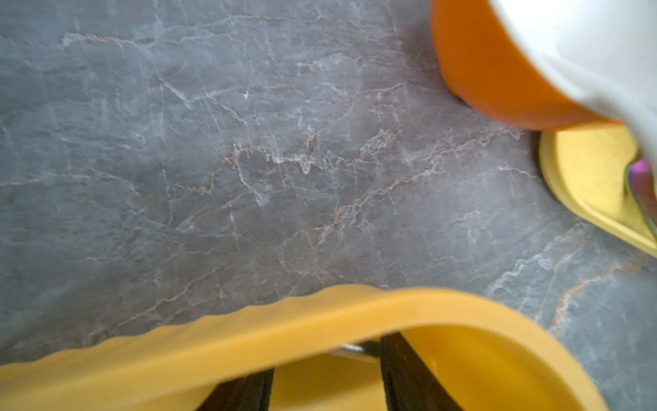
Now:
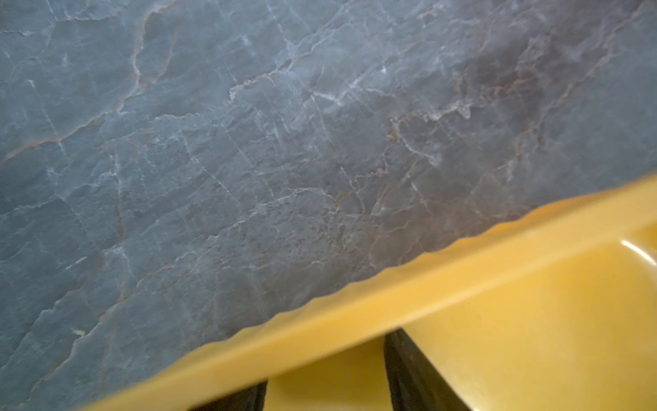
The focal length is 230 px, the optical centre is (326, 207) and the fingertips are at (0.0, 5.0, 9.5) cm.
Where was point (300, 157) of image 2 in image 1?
[121, 141]
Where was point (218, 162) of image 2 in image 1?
[12, 105]
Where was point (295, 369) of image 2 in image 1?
out of view
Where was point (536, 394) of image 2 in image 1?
out of view
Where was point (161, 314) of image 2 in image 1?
out of view
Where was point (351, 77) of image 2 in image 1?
[211, 87]
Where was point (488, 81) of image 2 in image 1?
[334, 148]
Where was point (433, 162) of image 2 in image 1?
[258, 201]
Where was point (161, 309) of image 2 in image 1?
out of view
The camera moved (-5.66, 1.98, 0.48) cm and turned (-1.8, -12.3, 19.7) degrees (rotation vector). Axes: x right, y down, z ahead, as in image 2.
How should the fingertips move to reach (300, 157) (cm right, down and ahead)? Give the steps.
Same point in image 1: (121, 141)
Lens distortion: small
Corrected for the turn = (121, 141) rotated by (1.8, 12.3, -19.7) degrees = (186, 199)
Shift in x = 186 − 300 = -114 px
Pixels from centre = 186 − 326 = -140 px
Depth = (focal length × move right − pixels from centre × move ahead) ÷ shift = (230 × (-5.66) − (-140) × 0.48) ÷ (-114) = (-1301.8 − (-67.2)) ÷ (-114) = -1234.6 ÷ (-114) = 10.8 cm
Right of the camera = (x − centre x) × depth ÷ focal length = (300 − 326) × 10.8 ÷ 230 = -1.2 cm
Down from the camera = (y − centre y) × depth ÷ focal length = (157 − 207) × 10.8 ÷ 230 = -2.3 cm
From the fingertips = (right, down, depth) − fingertips = (-1.2, -2.3, 10.8) − (0.0, 5.0, 9.5) = (-1.2, -7.3, 1.3) cm
Between the fingers? no
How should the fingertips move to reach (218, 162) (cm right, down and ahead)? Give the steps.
Same point in image 1: (12, 105)
Lens distortion: small
Corrected for the turn = (12, 105) rotated by (1.8, 12.3, -19.7) degrees = (109, 201)
Shift in x = 109 − 218 = -109 px
Pixels from centre = 109 − 326 = -217 px
Depth = (focal length × move right − pixels from centre × move ahead) ÷ shift = (230 × (-5.66) − (-217) × 0.48) ÷ (-109) = (-1301.8 − (-104.16)) ÷ (-109) = -1197.64 ÷ (-109) = 11.0 cm
Right of the camera ≈ -5.2 cm
Down from the camera ≈ -2.0 cm
From the fingertips = (right, down, depth) − fingertips = (-5.2, -2.0, 11.0) − (0.0, 5.0, 9.5) = (-5.2, -7.0, 1.5) cm
Between the fingers? no
